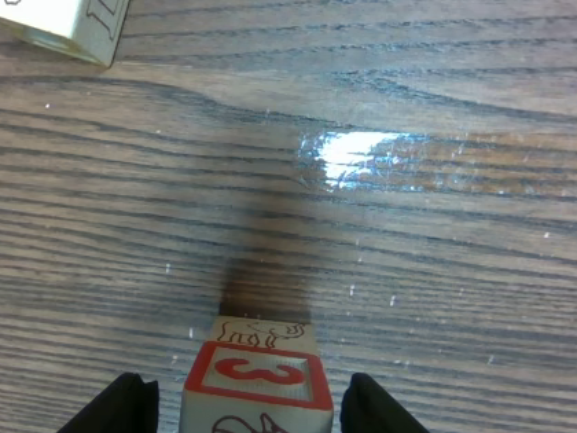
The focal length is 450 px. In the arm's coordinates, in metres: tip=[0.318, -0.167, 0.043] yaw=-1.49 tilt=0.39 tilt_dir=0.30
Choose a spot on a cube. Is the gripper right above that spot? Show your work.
Cube: pixel (257, 400)
Spot straight below the gripper: (229, 400)
Offset right in the image ≈ 0.006 m
Offset up in the image ≈ 0.004 m
Image right, in the arm's axes = (cos(yaw), sin(yaw)) = (cos(-1.49), sin(-1.49)) = (0.081, -0.997)
Image up, in the arm's axes = (-sin(yaw), cos(yaw)) = (0.997, 0.081)
Move = offset right · image right + offset up · image up = 0.006 · (0.081, -0.997) + 0.004 · (0.997, 0.081) = (0.004, -0.006) m
New position = tip + move = (0.318, -0.167) + (0.004, -0.006) = (0.322, -0.173) m
Distance to move = √(0.004² + (-0.006)²) = 0.007 m
Lined up (within 0.02 m)? 0.007 < 0.02, so yes
